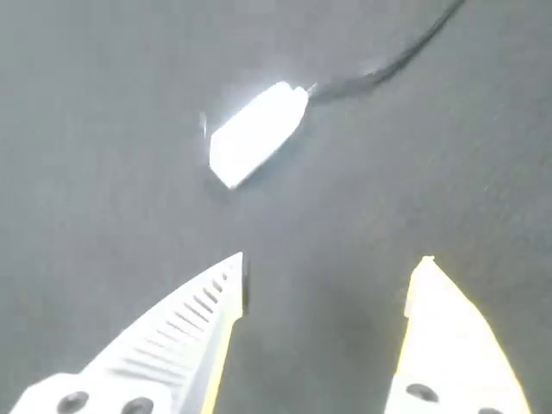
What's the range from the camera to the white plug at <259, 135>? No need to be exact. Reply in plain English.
Relative to the camera, the white plug at <259, 135> sits at a depth of 8 in.

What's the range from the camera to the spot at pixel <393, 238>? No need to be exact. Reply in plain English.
Relative to the camera, the spot at pixel <393, 238> sits at a depth of 9 in.

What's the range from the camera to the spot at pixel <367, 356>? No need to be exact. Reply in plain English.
Relative to the camera, the spot at pixel <367, 356> sits at a depth of 9 in.

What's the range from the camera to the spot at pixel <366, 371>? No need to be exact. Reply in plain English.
Relative to the camera, the spot at pixel <366, 371> sits at a depth of 9 in.

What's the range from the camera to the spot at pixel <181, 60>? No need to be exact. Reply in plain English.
Relative to the camera, the spot at pixel <181, 60> sits at a depth of 8 in.

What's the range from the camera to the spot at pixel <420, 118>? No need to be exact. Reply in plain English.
Relative to the camera, the spot at pixel <420, 118> sits at a depth of 9 in.

